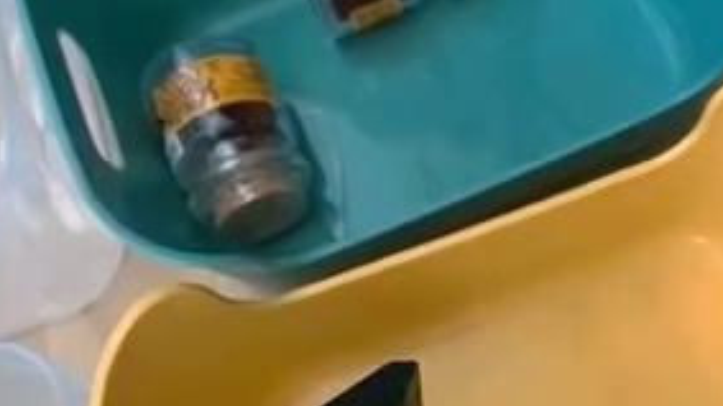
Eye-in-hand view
Q: In three-dimensional space, how far apart are the spot at 67,44 and the spot at 65,118? In cm, please. Leave out the unit.
A: 3.9
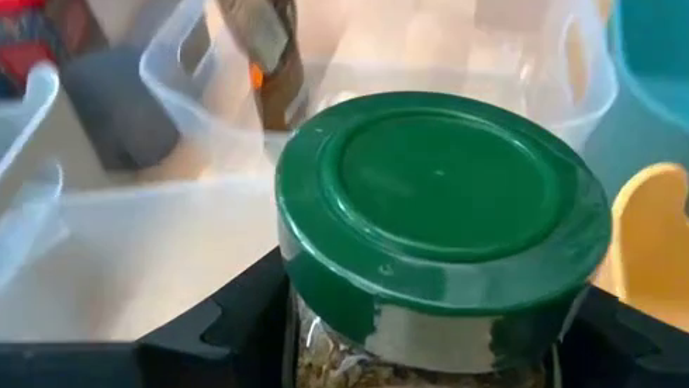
Q: In three-dimensional space, how far apart are the spot at 286,44 and the spot at 588,211? In cm, please. Leave out the unit.
A: 21.1
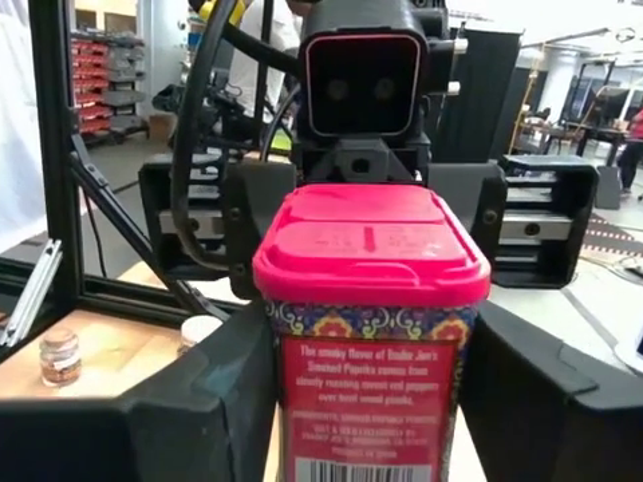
Q: In three-dimensional space, how far apart are the spot at 477,342 and the spot at 170,342? In cm, please. Leave out the unit.
A: 60.8
